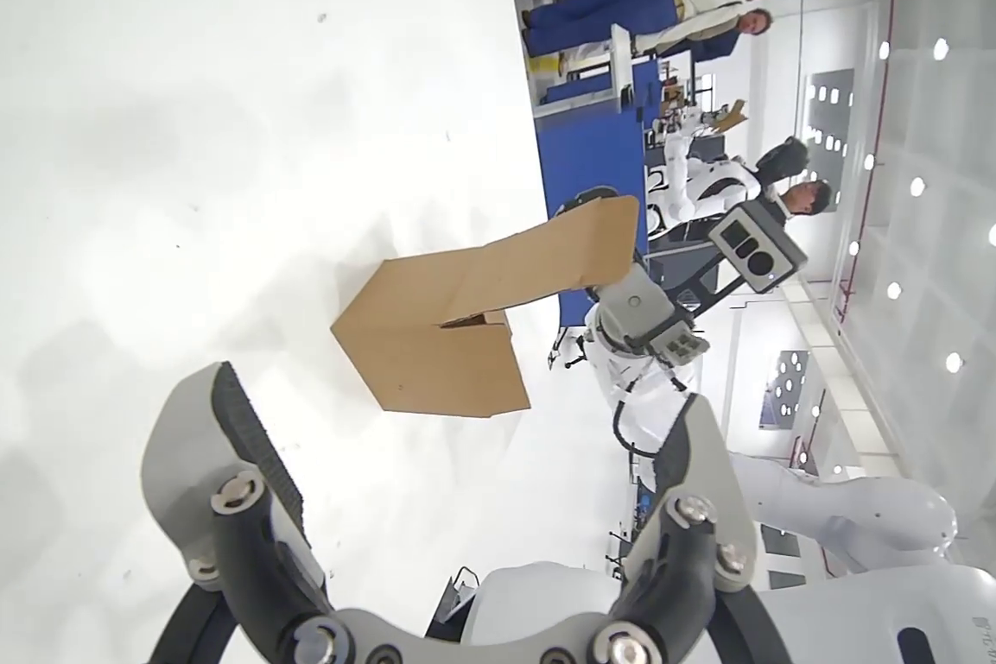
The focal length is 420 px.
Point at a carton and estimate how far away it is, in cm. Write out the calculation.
Position in the image: (439, 344)
Edges: (478, 247), (524, 409)
Span in pixels = sqrt((524 - 478)**2 + (409 - 247)**2) = 168 px
Actual span ~ 10.4 cm
Distance = focal length * actual span / span in pixels = 420 * 10.4 / 168 = 26.0 cm
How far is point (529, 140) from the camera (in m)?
0.591
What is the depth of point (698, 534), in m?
0.079
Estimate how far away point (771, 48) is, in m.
4.962
